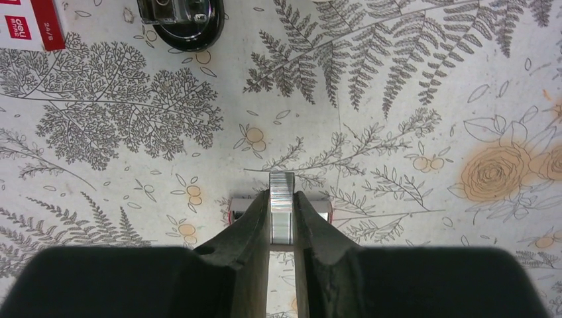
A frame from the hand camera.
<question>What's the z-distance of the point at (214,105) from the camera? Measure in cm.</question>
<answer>about 16.8cm</answer>
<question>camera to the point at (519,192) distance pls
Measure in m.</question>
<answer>about 0.187m</answer>
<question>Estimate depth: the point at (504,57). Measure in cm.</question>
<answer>about 14.9cm</answer>
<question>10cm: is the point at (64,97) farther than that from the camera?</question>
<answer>yep</answer>
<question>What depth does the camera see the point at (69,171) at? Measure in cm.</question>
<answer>about 19.4cm</answer>
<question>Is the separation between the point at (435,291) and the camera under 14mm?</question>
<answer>nope</answer>
